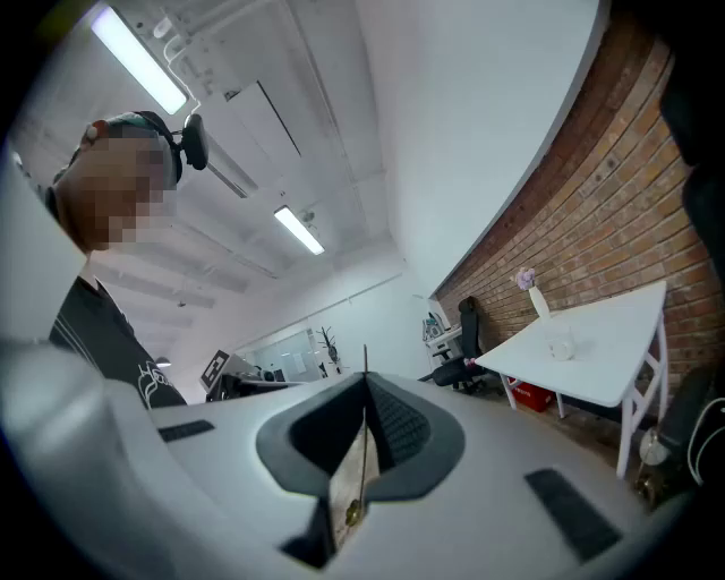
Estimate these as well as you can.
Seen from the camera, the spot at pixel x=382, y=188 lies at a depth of two hundred fifty-eight centimetres.
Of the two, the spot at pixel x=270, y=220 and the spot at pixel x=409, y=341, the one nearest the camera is the spot at pixel x=270, y=220.
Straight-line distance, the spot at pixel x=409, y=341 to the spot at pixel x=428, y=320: seventy-two centimetres.
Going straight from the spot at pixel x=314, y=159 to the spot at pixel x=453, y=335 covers three hundred two centimetres.
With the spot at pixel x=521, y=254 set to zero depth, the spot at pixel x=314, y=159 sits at eighty-seven centimetres.
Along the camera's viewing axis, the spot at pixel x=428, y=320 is two hundred seventy-two centimetres out.
